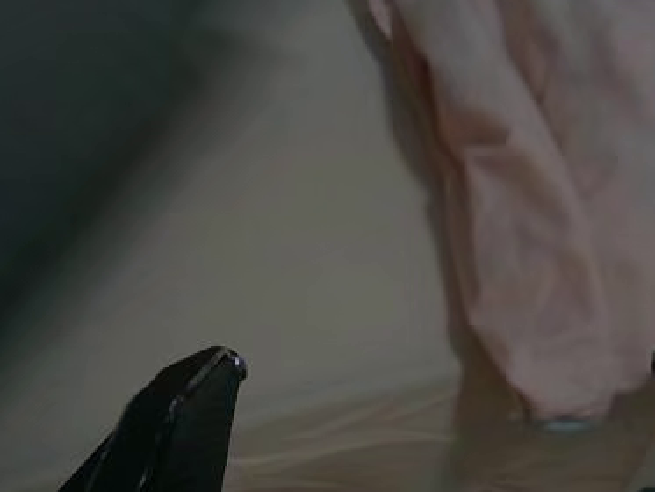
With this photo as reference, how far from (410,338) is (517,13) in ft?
0.634

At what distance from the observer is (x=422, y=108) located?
407 millimetres

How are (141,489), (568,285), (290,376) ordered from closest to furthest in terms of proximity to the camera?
1. (141,489)
2. (568,285)
3. (290,376)

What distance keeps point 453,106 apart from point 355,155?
0.195 ft

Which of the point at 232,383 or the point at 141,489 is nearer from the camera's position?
the point at 141,489

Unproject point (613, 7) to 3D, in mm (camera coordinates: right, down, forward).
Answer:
(149, -124, 362)

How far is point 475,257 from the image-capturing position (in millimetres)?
358

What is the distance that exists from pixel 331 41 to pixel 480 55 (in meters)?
0.085

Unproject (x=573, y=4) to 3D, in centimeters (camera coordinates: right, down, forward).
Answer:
(13.2, -13.0, 37.8)

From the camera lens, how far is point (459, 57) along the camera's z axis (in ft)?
1.275

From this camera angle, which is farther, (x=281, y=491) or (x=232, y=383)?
(x=281, y=491)

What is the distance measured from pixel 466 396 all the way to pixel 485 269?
0.235 ft

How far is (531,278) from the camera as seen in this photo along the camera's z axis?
332mm

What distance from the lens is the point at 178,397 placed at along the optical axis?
89 mm

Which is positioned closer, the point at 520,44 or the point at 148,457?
the point at 148,457

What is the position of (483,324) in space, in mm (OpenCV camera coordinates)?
(76, 38, 338)

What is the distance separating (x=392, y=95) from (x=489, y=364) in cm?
16.2

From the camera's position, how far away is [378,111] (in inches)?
15.86

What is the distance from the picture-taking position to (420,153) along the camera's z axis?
1.314 ft

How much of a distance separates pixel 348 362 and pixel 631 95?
195mm

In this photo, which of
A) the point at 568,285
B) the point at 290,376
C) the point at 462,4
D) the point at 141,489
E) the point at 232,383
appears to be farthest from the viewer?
the point at 462,4

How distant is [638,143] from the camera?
1.072ft

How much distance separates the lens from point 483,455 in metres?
0.418
